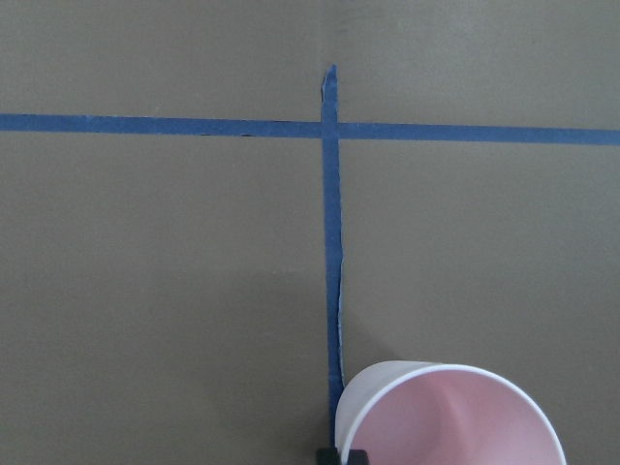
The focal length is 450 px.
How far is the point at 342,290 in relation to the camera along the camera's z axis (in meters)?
0.248

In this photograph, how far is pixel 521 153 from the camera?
10.70 inches

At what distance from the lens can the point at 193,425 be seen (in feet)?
0.743

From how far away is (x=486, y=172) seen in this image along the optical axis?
0.267 m

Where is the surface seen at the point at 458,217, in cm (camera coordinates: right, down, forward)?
(8.6, -1.0, 26.1)

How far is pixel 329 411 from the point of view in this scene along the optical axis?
0.236 meters

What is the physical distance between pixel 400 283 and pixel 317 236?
54 mm

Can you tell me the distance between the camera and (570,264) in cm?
26.1

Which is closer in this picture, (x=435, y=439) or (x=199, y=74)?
(x=435, y=439)

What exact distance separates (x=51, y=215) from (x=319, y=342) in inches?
6.18

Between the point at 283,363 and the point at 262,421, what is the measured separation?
30 millimetres

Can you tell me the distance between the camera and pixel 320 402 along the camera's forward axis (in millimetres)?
235

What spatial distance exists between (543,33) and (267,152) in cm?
19.7

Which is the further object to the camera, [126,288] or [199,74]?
[199,74]

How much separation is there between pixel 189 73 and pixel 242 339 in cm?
15.4

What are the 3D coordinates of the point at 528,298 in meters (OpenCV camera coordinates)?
(0.124, 0.036, 0.256)

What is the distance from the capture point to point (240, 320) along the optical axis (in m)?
0.239

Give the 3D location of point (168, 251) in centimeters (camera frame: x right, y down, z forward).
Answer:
(-7.6, 0.9, 24.1)

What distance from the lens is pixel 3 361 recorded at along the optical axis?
0.730 ft

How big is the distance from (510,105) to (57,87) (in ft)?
0.872
